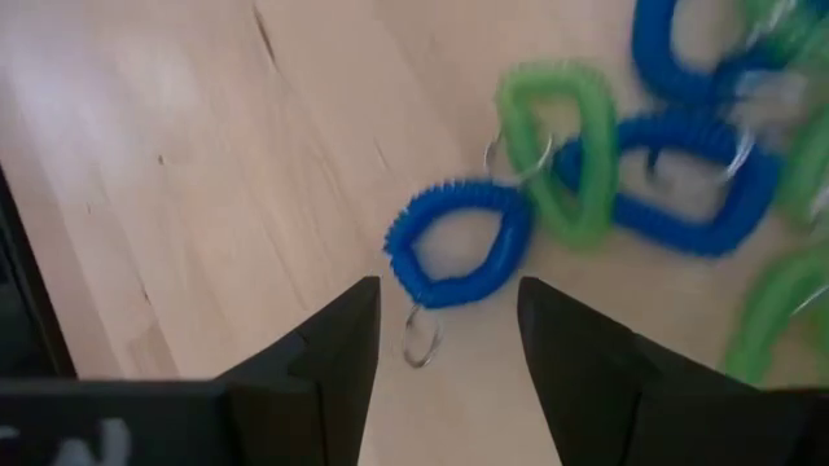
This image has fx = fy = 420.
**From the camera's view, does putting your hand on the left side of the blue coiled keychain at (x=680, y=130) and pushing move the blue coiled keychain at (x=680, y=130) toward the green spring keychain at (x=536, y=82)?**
No

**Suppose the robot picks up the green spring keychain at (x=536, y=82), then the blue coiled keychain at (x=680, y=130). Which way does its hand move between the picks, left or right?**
Right

